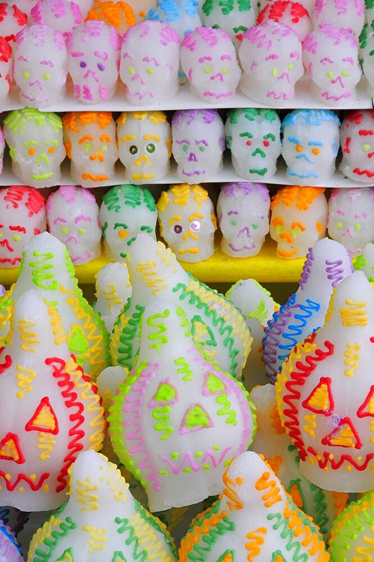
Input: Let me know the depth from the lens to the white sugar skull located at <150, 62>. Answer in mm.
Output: 782 mm
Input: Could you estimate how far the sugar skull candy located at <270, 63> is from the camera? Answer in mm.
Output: 785 mm
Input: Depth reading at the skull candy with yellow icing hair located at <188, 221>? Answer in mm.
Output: 836 mm
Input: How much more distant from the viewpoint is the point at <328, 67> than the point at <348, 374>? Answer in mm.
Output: 266 mm
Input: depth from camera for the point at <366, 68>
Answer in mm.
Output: 805 mm
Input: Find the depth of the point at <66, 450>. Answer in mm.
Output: 526 mm
